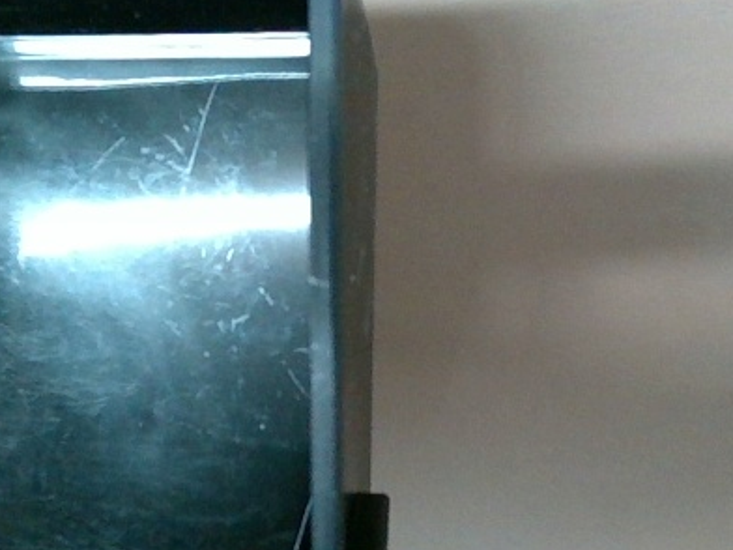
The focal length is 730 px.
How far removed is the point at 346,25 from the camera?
0.302 feet

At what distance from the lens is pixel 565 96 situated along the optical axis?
213 mm

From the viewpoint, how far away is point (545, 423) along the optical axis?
0.790 feet

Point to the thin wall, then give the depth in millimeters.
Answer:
(328,294), 93 millimeters

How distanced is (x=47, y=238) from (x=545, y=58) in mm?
153

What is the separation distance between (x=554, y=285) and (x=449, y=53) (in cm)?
7.9

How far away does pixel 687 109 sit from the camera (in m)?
0.20

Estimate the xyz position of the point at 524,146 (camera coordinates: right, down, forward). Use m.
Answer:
(0.048, -0.039, 0.219)

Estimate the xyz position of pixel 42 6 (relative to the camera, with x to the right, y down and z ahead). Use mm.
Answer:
(-78, -64, 177)

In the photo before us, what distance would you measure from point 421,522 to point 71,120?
0.582 ft

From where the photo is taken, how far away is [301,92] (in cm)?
19.7

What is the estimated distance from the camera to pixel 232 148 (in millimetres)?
200

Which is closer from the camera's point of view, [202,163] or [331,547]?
[331,547]

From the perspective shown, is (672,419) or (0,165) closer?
(0,165)

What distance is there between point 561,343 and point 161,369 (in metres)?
0.12

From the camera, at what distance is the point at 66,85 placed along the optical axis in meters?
0.20

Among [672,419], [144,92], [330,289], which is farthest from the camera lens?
[672,419]

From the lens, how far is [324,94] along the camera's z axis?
0.09 metres
